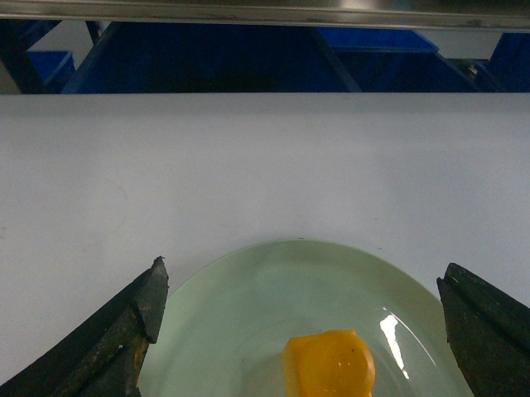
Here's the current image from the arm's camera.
**Assuming the gripper stays put, which way should the pale green plate near (x=230, y=320) be moved to align with it? Answer left or right.**
right

**To get to the orange-yellow block near (x=328, y=364), must the pale green plate near (x=230, y=320) move right or left in the picture?**
right

**Considering only vertical motion in the image, which direction moves the gripper away from the orange-yellow block near (x=328, y=364)?**
up

